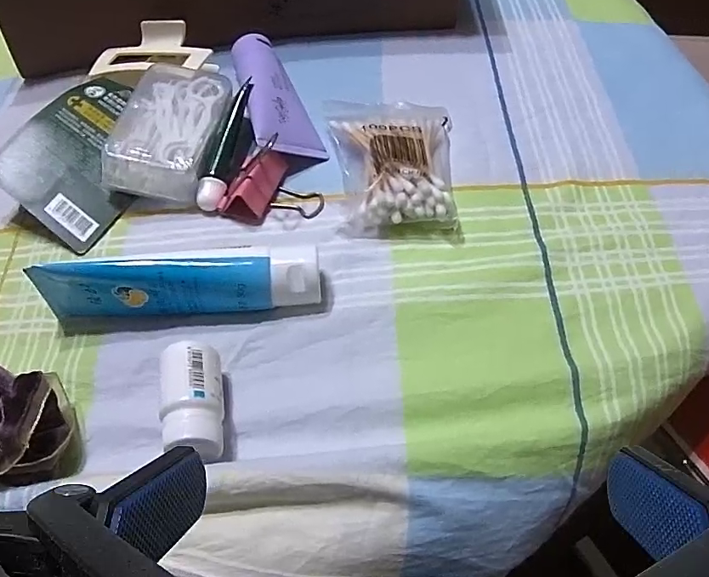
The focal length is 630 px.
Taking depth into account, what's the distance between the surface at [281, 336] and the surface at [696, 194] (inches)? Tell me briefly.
Best guess: 9.6 inches.
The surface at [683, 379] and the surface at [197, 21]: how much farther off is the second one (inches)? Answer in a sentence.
The surface at [197, 21] is farther by 5.7 inches.
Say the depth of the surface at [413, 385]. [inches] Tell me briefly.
Close to 10.7 inches.
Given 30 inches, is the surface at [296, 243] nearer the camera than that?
yes
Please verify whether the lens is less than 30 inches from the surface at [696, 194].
yes
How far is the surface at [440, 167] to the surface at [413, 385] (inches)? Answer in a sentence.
My estimate is 4.7 inches.
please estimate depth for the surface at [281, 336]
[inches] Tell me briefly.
11.4 inches from the camera.
